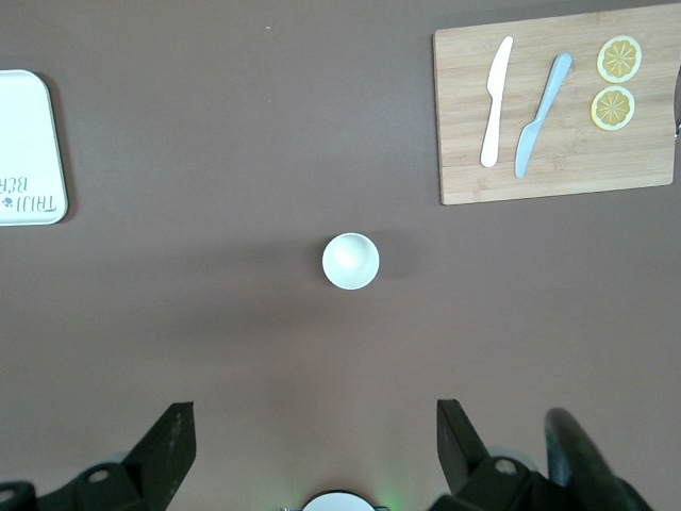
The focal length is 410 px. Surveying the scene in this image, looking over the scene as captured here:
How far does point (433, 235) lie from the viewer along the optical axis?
2.056 ft

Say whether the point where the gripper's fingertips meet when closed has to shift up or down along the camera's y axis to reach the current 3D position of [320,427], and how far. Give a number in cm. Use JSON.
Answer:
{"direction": "down", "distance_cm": 22.7}

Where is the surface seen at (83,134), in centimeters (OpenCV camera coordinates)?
(-38.6, -18.2, 60.7)

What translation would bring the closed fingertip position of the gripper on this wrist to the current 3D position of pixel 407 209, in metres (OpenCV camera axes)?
(0.107, -0.132, 0.456)

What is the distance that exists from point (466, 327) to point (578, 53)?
0.423m

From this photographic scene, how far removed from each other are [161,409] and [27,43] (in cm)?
59.1

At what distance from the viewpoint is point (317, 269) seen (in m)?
0.641

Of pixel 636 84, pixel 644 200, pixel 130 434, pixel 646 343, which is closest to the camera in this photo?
pixel 636 84

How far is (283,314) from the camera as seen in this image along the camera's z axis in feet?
2.151

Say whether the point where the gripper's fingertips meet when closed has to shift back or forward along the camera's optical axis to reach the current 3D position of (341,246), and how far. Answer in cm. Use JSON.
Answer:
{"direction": "forward", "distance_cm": 45.9}

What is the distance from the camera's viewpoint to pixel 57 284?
653mm

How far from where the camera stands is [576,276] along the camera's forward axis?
0.633 metres

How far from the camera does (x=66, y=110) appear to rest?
601mm

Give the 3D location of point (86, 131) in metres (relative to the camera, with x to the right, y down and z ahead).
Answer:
(-0.381, -0.187, 0.606)

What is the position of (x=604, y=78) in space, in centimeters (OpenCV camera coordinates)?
(36.6, -25.0, 57.0)

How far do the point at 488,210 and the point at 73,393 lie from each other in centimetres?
74.1

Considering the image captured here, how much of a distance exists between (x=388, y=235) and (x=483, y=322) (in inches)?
8.08

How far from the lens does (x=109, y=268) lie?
0.646 metres

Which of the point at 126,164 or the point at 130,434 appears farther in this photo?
the point at 130,434

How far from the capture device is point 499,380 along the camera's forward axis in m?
0.669

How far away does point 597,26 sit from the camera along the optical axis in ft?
1.829

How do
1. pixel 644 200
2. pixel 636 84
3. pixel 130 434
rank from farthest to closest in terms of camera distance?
pixel 130 434 > pixel 644 200 > pixel 636 84

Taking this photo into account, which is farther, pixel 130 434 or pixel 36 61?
pixel 130 434

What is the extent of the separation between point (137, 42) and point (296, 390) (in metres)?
0.578

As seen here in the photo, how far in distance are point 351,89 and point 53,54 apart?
1.416 ft

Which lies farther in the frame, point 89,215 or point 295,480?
point 295,480

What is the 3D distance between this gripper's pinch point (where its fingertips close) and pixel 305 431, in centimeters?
58.3
